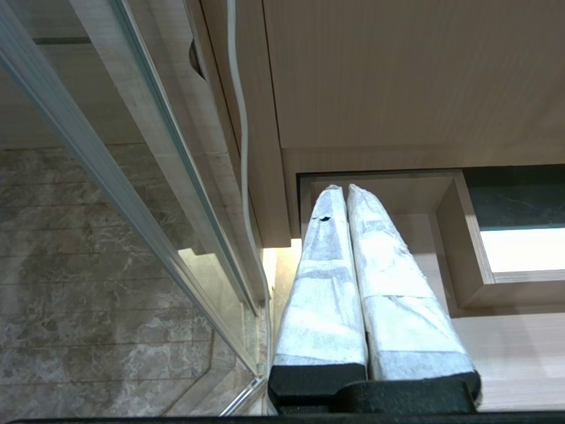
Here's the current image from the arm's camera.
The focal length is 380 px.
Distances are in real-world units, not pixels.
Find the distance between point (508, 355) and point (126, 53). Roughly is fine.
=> 59 cm
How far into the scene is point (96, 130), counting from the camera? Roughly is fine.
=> 21 cm
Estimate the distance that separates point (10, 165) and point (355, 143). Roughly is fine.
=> 106 cm
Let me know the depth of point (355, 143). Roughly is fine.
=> 46 cm
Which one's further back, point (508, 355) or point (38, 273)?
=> point (38, 273)
